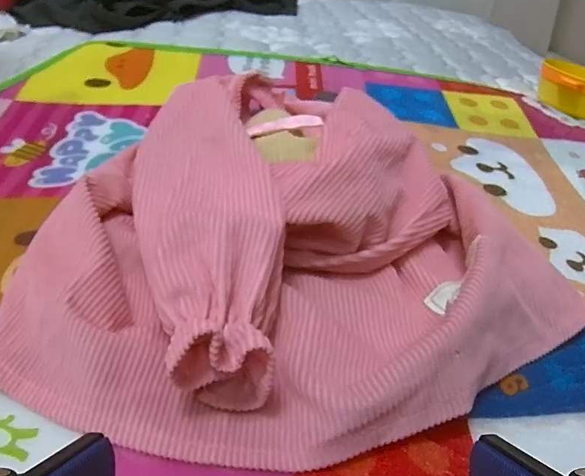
The point at (415,417) sits 24.2cm from the camera.
The point at (527,90) sits 76.1cm from the camera.
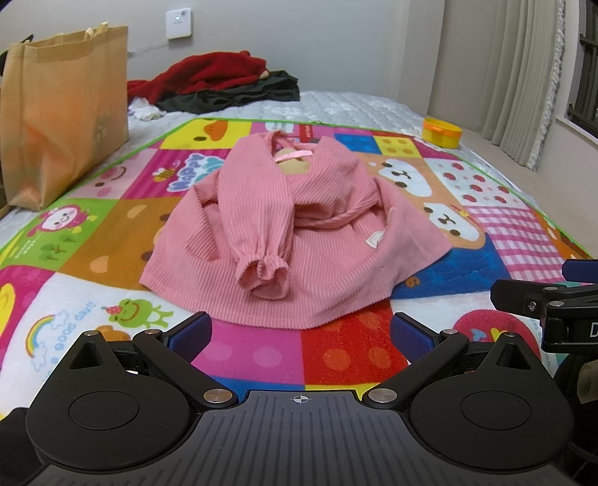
The point at (417,385) sits 6.4cm from the camera.
The point at (462,303) sits 26.4cm from the camera.
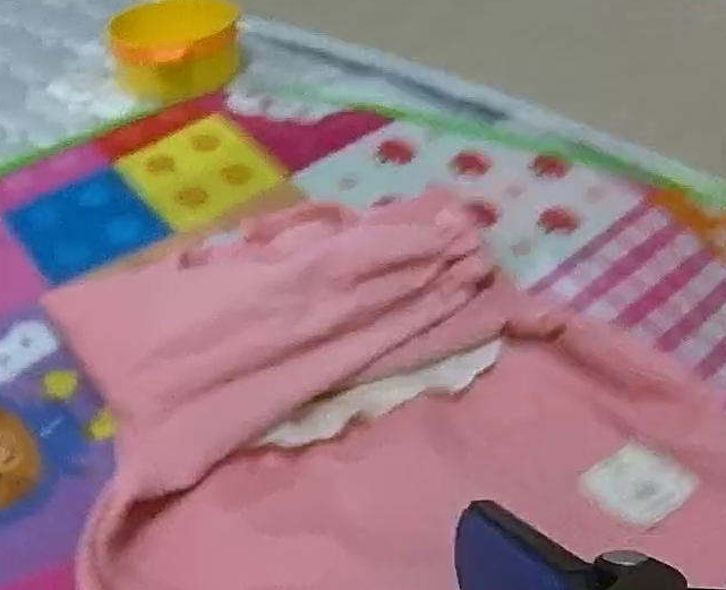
The point at (553,437) sits 44.9cm from the camera.
The point at (383,379) sits 46.3cm from the camera.
